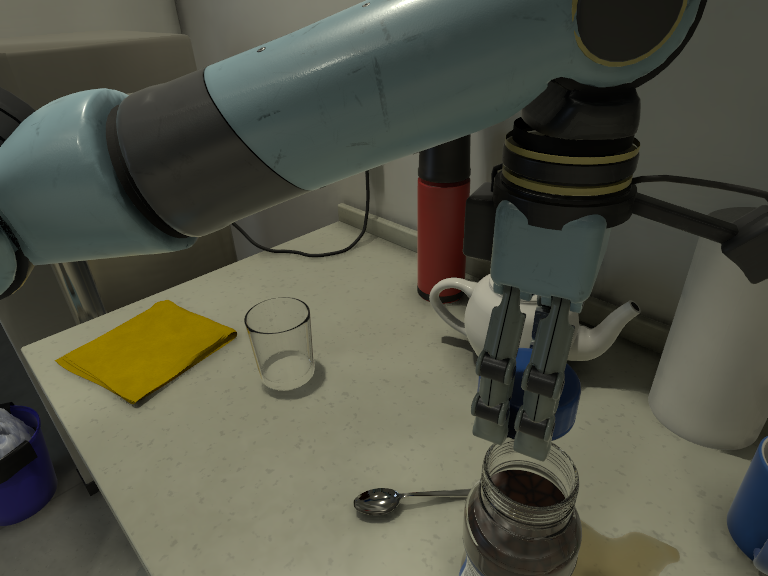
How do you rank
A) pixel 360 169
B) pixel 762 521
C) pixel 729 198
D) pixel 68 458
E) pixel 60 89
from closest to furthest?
pixel 360 169
pixel 762 521
pixel 729 198
pixel 60 89
pixel 68 458

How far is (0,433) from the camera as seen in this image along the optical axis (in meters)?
1.412

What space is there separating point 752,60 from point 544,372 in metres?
0.450

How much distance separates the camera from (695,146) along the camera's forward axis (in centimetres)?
55.5

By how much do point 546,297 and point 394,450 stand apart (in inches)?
13.40

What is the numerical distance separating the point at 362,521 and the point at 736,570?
32.3 centimetres

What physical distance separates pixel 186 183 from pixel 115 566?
1.545m

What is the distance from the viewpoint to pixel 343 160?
0.726ft

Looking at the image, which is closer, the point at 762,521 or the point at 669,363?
the point at 762,521

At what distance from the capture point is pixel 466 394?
24.14 inches

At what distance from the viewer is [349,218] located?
41.19 inches

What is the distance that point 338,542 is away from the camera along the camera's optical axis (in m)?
0.455

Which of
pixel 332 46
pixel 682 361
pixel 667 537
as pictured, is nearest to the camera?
pixel 332 46

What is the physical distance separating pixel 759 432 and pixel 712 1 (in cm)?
44.5

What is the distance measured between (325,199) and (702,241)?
0.784m

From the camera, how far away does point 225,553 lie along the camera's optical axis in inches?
17.73

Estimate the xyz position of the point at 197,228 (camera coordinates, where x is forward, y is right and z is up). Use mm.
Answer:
(240, -90, 29)

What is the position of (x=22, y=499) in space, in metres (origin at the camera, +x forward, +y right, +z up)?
(1.456, -1.055, -0.617)

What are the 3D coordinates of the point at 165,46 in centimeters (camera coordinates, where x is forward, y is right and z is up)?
(81.4, -35.6, 39.4)

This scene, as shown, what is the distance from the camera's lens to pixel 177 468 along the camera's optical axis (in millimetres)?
533

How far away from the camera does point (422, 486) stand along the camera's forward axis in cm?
50.3

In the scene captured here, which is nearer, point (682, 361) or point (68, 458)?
point (682, 361)

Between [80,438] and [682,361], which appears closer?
[682,361]
